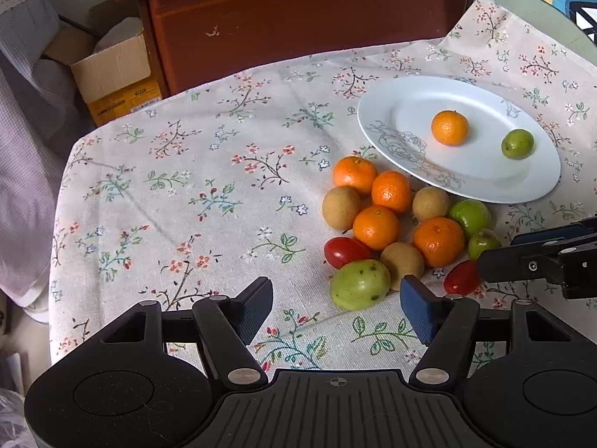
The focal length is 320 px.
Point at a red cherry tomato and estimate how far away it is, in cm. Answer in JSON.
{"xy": [342, 250], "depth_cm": 19.2}
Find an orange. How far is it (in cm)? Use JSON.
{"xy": [440, 237], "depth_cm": 19.1}
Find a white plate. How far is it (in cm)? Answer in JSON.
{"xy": [397, 110], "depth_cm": 30.7}
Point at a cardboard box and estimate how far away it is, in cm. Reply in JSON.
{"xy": [115, 79], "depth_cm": 36.1}
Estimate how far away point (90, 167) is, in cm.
24.9
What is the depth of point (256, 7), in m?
0.294
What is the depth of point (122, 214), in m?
0.220
